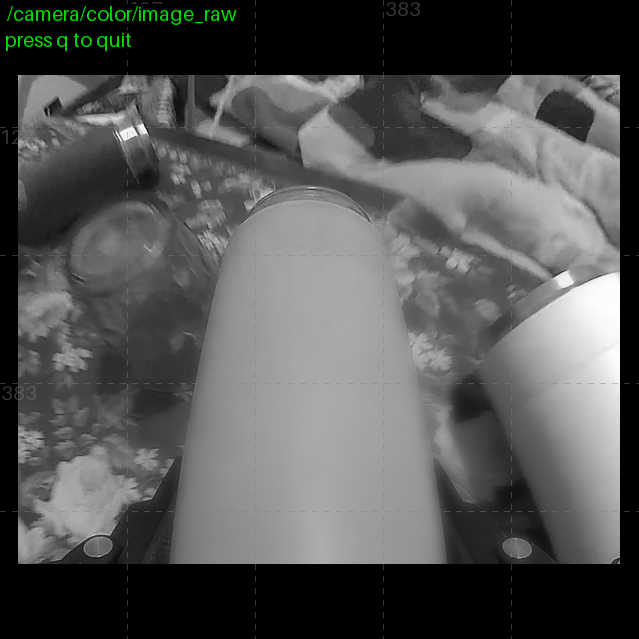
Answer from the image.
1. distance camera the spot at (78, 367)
217 mm
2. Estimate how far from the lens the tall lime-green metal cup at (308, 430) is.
80 mm
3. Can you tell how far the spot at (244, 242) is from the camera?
125 mm
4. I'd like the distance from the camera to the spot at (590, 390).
122 mm
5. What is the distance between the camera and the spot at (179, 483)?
86 mm
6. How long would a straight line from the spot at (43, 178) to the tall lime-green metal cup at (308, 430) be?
281 mm
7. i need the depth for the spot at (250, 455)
78 mm
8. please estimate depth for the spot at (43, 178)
237 mm
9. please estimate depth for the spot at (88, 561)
63 mm
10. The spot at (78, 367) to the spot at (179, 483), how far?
174 mm
